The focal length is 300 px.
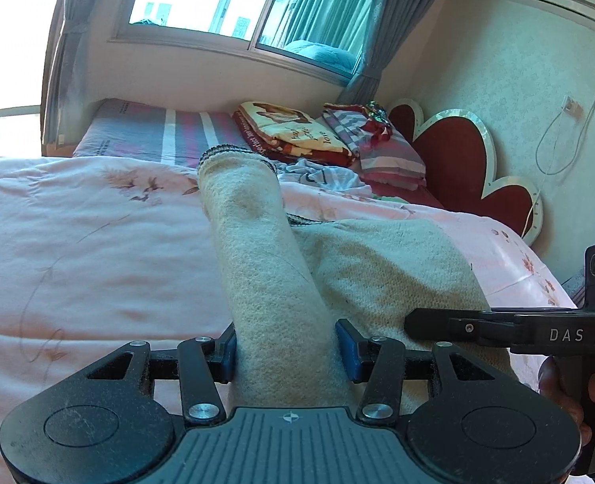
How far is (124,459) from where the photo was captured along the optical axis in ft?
0.130

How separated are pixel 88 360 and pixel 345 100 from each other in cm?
211.1

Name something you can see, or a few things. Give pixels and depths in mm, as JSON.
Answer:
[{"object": "pink floral quilt", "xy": [93, 258], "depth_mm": 271}, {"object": "red heart headboard", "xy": [450, 159], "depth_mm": 1658}, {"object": "crumpled pale blue cloth", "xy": [323, 177], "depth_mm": 1139}, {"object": "cream knitted garment", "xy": [264, 266], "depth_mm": 143}]

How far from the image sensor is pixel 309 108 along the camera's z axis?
1897mm

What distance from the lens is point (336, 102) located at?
6.365 feet

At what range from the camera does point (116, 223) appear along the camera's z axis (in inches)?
12.67

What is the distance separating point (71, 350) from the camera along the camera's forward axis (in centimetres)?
18.4

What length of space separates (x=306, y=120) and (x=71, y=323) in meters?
1.648

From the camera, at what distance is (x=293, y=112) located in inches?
66.38

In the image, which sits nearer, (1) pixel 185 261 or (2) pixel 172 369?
(2) pixel 172 369

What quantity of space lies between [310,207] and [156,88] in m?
1.481

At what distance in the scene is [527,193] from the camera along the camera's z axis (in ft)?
4.060

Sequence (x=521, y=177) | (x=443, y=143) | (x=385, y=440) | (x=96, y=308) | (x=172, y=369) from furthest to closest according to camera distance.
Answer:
1. (x=443, y=143)
2. (x=521, y=177)
3. (x=96, y=308)
4. (x=172, y=369)
5. (x=385, y=440)

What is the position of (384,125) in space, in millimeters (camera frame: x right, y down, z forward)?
(490, -662, 1537)

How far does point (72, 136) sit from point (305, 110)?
1.497 m

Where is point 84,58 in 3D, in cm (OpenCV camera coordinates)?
(-114.9, -102.8, 106.3)

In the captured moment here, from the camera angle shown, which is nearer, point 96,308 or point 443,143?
point 96,308

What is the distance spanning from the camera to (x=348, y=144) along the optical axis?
5.135 feet
